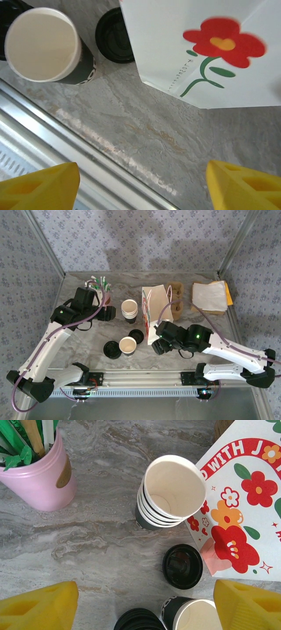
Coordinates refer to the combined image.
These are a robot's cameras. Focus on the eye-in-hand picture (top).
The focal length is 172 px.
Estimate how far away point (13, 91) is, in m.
0.315
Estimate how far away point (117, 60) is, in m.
0.280
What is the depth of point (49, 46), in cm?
26.0
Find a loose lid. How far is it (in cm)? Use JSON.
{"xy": [113, 35], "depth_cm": 29.8}
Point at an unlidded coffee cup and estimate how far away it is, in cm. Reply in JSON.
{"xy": [42, 43], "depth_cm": 24.5}
